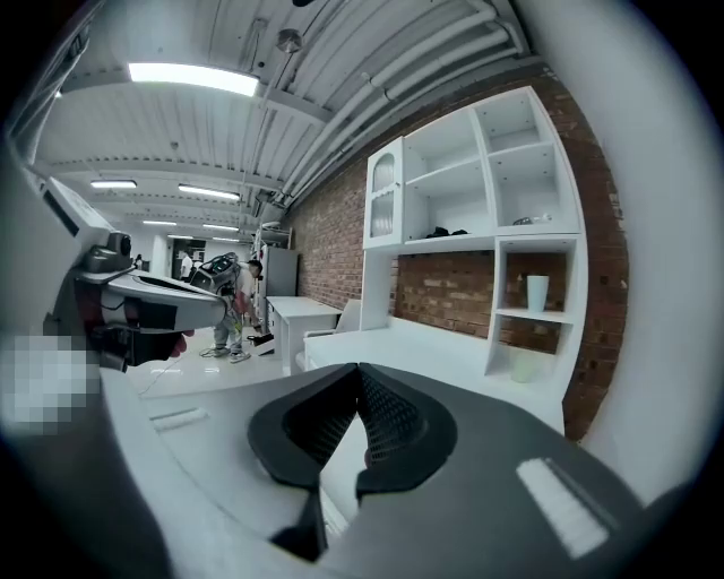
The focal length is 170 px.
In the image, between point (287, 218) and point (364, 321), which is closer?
point (364, 321)

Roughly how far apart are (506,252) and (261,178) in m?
3.826

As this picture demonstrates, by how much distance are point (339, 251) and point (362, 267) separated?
453 millimetres

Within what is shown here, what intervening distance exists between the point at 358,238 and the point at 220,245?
4806mm

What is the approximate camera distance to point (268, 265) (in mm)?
2542

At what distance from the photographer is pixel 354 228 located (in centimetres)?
167.1

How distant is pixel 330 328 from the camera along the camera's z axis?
1.586m

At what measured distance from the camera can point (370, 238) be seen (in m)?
0.979

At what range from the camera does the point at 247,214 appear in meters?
4.116

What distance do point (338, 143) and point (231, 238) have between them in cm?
449.6

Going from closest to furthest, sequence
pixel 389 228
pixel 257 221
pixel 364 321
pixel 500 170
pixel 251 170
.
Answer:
pixel 500 170, pixel 389 228, pixel 364 321, pixel 251 170, pixel 257 221

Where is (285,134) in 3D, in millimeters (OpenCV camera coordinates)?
(-1038, -2060, 1746)

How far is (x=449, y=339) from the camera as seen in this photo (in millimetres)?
822

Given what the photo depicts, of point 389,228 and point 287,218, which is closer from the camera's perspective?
point 389,228

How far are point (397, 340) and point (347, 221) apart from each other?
1.363 metres

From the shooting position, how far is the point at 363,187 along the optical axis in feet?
5.176

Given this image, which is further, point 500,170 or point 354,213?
point 354,213

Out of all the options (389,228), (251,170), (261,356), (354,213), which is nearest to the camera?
(389,228)

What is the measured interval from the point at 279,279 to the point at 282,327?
4.138 feet

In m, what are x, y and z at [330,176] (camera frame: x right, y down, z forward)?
(-0.448, -1.550, 2.170)

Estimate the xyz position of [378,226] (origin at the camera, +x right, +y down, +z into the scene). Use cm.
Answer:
(9.0, -34.0, 94.3)

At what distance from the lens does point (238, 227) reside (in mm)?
4266

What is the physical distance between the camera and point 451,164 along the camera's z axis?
81.6 cm
